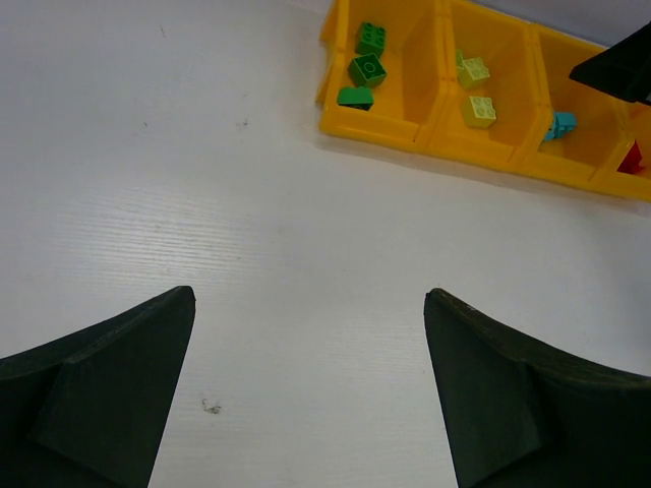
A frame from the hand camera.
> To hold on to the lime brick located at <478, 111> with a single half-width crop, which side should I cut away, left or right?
left
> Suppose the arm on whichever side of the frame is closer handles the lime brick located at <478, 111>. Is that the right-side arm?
yes
